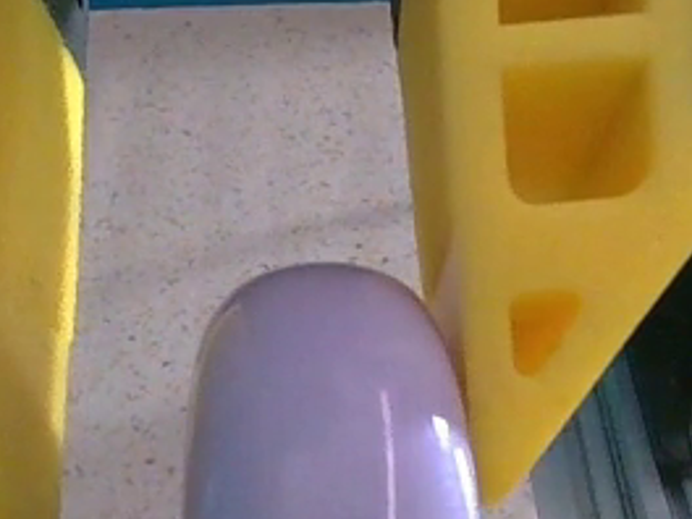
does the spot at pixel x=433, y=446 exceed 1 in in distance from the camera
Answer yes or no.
Yes
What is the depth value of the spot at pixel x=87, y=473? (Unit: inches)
16.1 in
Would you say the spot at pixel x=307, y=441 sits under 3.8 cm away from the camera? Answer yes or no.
No
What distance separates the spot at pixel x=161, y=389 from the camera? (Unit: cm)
43.8 cm
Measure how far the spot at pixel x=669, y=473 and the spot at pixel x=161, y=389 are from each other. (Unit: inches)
8.4 in
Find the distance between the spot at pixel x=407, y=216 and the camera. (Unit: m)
0.511 m
